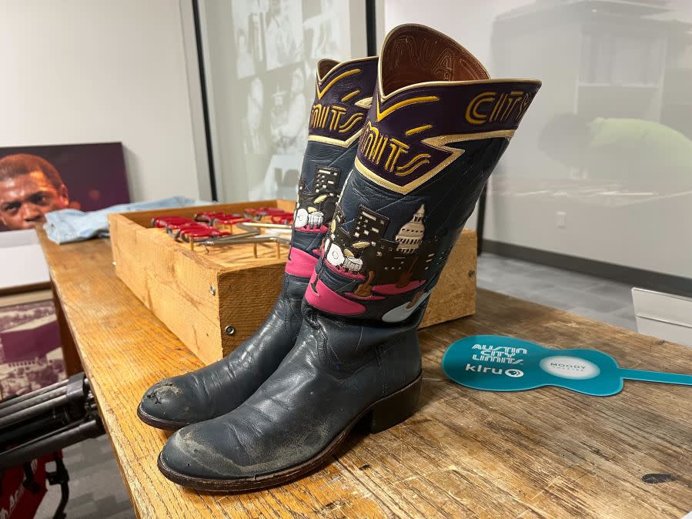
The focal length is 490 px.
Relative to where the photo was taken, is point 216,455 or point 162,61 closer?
point 216,455

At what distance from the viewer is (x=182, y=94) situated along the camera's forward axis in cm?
253

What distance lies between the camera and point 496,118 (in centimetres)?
38

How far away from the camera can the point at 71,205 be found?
2291 mm

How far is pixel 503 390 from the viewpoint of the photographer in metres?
0.52

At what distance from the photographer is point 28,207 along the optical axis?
224 centimetres

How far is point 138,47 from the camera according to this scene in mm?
2400

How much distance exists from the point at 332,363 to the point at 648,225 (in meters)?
0.75

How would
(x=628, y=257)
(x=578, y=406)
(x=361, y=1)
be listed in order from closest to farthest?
(x=578, y=406) < (x=628, y=257) < (x=361, y=1)

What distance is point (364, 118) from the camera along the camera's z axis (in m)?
0.51

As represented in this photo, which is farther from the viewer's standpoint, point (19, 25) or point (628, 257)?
point (19, 25)

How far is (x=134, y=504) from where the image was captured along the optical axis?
0.38 m

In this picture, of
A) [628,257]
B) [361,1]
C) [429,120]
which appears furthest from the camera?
[361,1]

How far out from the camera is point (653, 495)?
36 centimetres

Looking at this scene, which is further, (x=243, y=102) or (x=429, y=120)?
(x=243, y=102)

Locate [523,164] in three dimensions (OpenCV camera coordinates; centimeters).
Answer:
(40, -21, 112)

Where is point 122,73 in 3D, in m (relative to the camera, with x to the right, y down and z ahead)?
(-1.07, -0.89, 2.37)

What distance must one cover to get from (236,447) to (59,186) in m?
2.30

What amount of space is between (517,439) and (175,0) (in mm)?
2662

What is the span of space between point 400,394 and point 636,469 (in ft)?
0.65

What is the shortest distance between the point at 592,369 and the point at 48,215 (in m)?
1.77

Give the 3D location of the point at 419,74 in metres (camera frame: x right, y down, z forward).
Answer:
(0.07, -0.16, 0.44)

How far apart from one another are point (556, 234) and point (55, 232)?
1408mm
